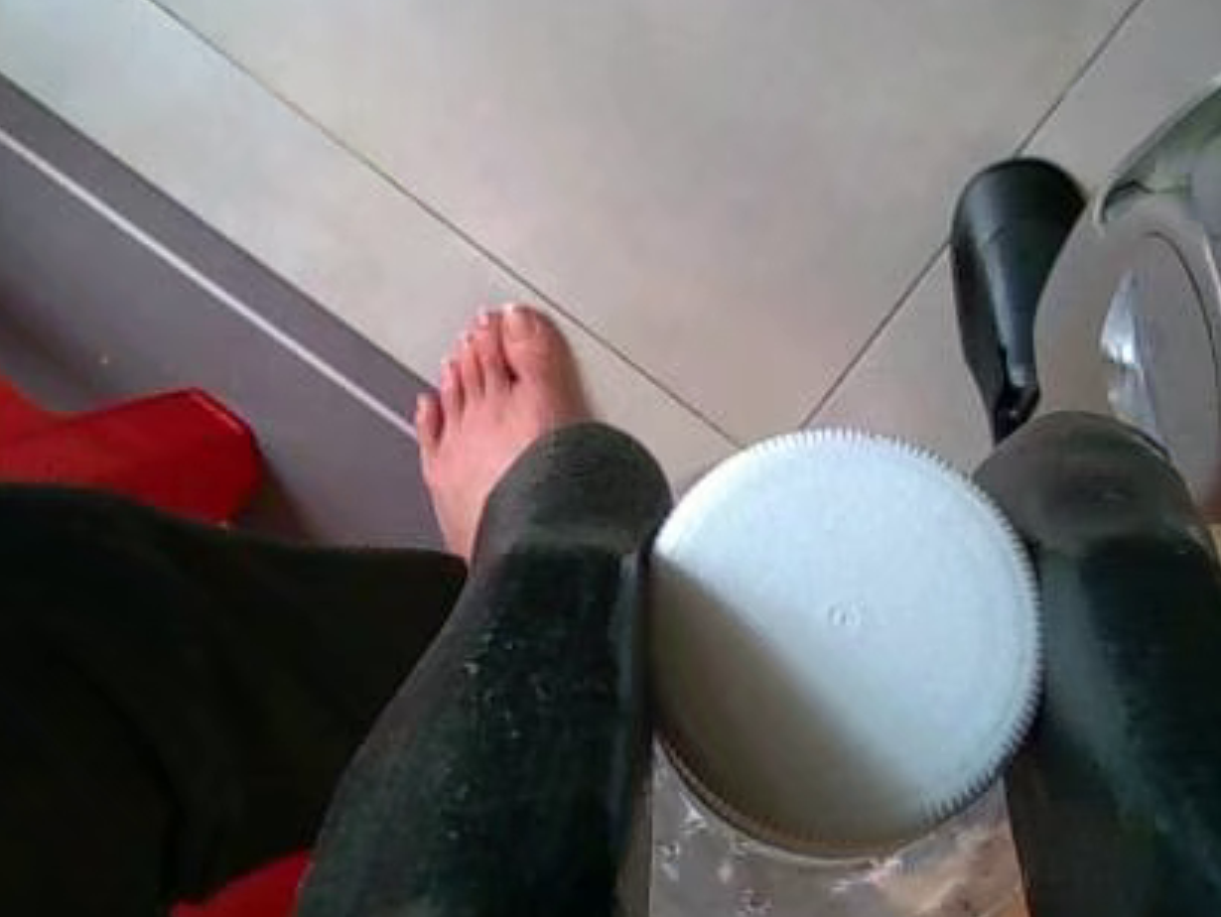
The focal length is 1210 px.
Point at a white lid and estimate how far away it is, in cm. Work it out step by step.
Location: (841, 590)
Edges: (844, 433), (844, 850)
Apparent size = 850 - 433 = 417 px
True size ~ 2.7 cm
Depth = focal length * true size / apparent size = 1210 * 2.7 / 417 = 7.8 cm
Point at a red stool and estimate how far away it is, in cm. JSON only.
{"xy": [174, 454], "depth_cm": 64.6}
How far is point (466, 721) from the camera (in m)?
0.062
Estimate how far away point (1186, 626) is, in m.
0.068
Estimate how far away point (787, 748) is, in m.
0.075
